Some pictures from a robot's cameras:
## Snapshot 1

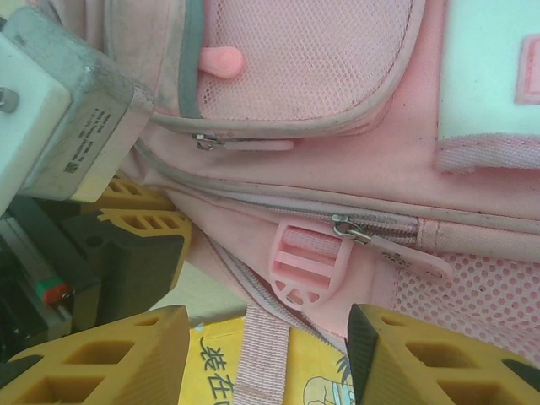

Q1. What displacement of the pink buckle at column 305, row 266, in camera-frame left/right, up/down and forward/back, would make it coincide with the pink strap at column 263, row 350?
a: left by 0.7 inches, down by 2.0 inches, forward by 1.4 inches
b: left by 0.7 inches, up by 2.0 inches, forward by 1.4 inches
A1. a: left by 0.7 inches, down by 2.0 inches, forward by 1.4 inches

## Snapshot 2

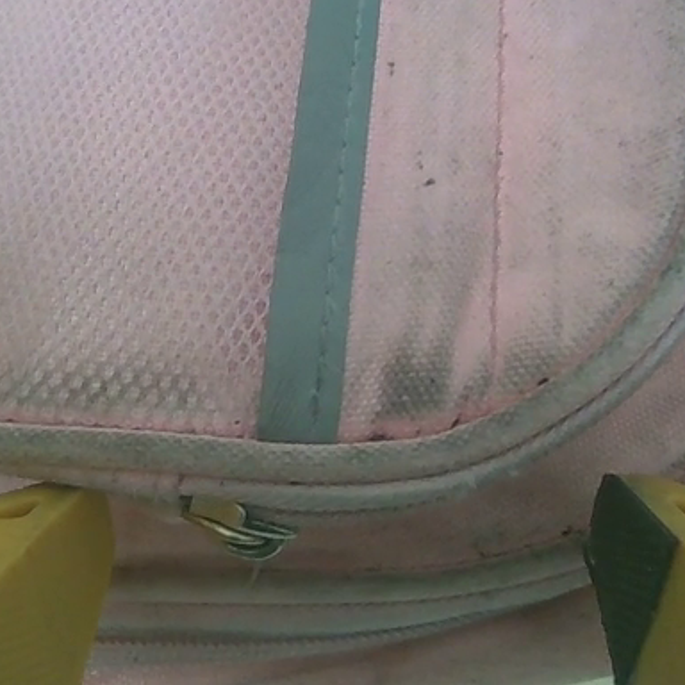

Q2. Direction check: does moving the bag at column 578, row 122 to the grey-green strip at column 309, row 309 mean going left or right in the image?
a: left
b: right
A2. a: left

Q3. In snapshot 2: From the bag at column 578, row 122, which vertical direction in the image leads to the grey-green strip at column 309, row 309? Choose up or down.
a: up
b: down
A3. b: down

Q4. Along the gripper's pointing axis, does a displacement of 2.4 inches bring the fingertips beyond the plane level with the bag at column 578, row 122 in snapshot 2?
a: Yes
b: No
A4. a: Yes

